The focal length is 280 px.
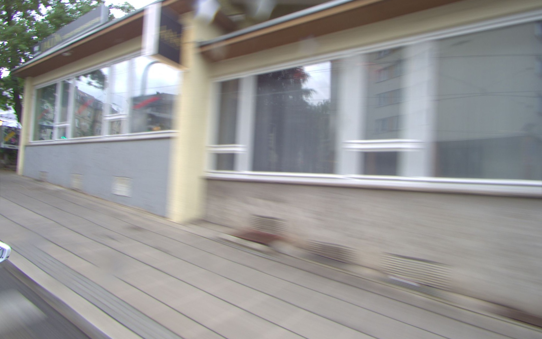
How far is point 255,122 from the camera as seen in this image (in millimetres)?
6501

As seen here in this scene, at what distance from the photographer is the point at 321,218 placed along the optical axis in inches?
198

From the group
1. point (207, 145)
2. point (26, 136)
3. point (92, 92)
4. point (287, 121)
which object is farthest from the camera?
point (26, 136)

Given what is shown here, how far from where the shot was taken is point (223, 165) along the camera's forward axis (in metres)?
7.01

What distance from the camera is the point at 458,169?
4.27m

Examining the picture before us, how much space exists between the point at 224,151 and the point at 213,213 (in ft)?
4.60

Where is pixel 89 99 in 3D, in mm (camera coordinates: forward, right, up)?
(9777, -6433, 2612)

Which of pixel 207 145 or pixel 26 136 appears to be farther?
pixel 26 136

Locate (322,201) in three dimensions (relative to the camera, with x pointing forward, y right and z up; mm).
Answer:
(5041, 917, -428)

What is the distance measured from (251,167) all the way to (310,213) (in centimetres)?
197

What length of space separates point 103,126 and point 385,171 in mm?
8758

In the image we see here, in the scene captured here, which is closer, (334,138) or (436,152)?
(436,152)

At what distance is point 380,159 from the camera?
5.00m

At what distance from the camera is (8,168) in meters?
13.3

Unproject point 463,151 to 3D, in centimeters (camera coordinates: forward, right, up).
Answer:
(432, 296, 38)

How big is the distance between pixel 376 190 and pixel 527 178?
1992 mm

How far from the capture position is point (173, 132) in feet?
23.6

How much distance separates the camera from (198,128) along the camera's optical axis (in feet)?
21.4

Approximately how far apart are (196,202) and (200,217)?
0.38 metres

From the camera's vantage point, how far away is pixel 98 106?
376 inches

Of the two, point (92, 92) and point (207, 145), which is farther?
point (92, 92)

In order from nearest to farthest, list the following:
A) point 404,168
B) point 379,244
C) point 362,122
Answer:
point 379,244 < point 404,168 < point 362,122

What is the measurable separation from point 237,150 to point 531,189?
4.98m
